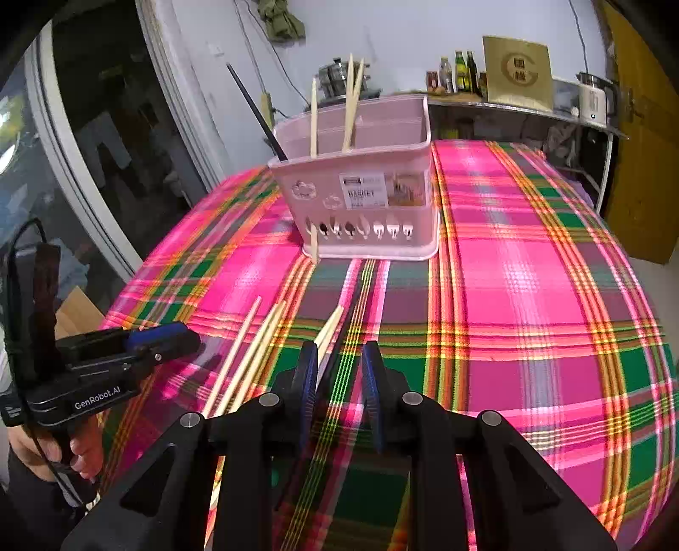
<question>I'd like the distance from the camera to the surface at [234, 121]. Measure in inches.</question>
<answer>39.9 in.</answer>
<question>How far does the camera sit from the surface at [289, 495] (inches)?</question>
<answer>4.8 in.</answer>
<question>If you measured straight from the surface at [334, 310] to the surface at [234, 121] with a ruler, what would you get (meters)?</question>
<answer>1.238 m.</answer>
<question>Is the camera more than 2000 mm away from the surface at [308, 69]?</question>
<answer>No.</answer>
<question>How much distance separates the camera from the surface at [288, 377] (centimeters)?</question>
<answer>9.1 cm.</answer>
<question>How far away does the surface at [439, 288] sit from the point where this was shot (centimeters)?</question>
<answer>20.6 cm.</answer>
